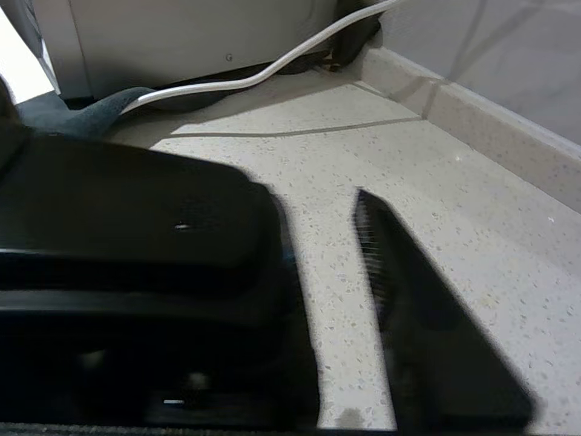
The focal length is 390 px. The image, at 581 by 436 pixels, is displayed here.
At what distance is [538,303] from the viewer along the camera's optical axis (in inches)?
11.46

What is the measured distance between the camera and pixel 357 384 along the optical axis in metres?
0.230

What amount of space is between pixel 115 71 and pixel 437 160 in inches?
13.28

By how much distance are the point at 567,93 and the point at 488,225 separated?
146 millimetres

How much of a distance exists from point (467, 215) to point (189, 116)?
0.297m

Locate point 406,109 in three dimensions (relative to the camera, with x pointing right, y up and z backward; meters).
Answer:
(0.143, 0.135, -0.505)

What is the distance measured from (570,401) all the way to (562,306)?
7.4cm

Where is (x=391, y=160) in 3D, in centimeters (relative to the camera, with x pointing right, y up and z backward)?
(10.3, 5.9, -41.3)

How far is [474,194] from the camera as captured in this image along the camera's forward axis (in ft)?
1.256

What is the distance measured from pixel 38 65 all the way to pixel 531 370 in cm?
55.9

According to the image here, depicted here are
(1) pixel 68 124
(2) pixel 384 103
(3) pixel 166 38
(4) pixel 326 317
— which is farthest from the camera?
(2) pixel 384 103

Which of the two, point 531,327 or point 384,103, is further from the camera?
point 384,103

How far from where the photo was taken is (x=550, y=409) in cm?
23.5

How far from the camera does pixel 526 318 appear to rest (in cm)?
27.9

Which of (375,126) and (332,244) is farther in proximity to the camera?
(375,126)

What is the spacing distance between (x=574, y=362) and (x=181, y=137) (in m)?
0.364

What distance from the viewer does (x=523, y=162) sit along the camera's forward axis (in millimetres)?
406

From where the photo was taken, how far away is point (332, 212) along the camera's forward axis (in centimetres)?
34.1

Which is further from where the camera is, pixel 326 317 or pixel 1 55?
pixel 1 55

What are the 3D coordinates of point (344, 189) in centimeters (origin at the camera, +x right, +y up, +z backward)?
(4.8, 2.6, -36.7)

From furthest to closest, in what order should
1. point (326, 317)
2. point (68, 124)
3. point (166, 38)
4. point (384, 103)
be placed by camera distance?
point (384, 103)
point (166, 38)
point (68, 124)
point (326, 317)

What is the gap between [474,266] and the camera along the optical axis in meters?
0.311

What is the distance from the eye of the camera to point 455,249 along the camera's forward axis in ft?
1.060
